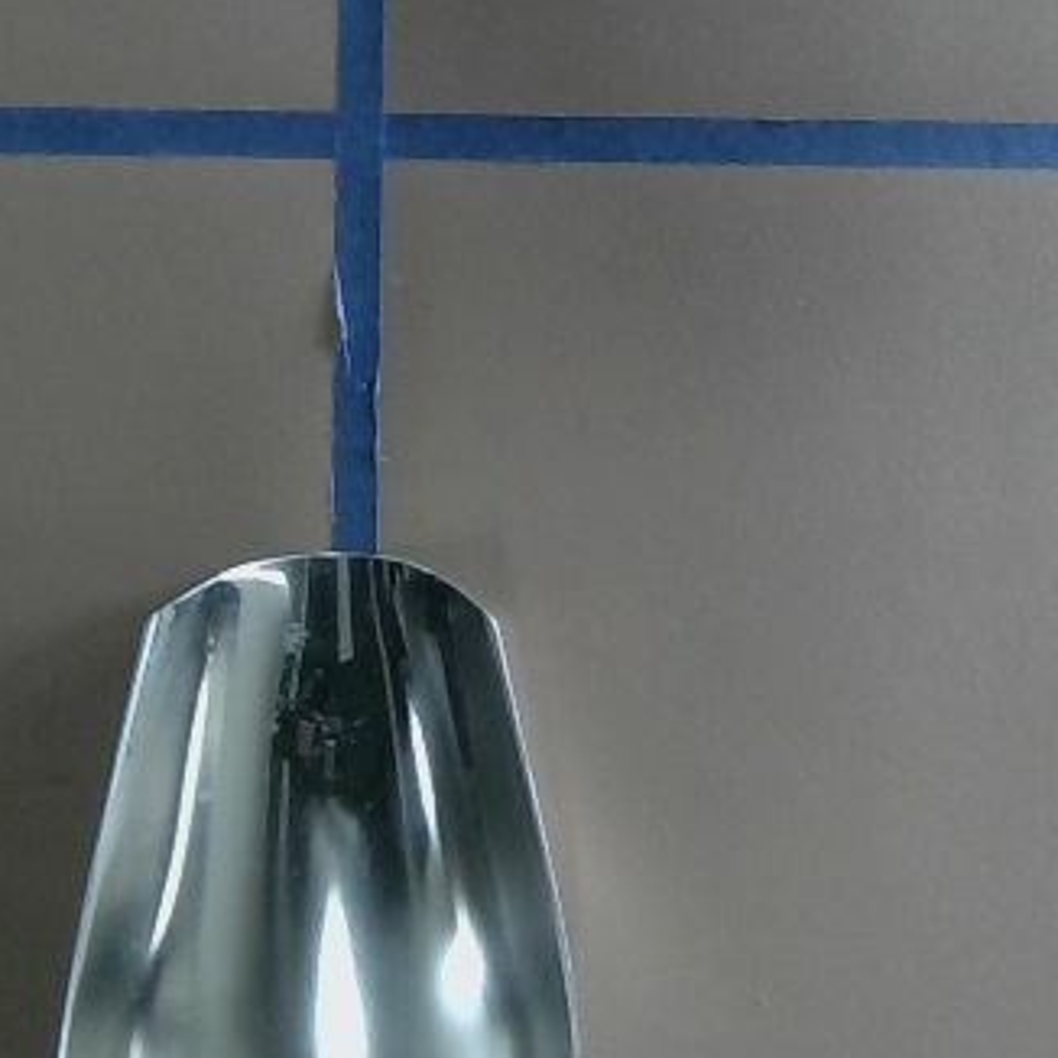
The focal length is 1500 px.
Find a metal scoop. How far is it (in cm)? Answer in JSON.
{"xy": [319, 1043], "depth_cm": 29.8}
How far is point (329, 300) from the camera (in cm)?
32.0
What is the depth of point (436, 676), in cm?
31.3
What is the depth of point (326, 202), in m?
0.320
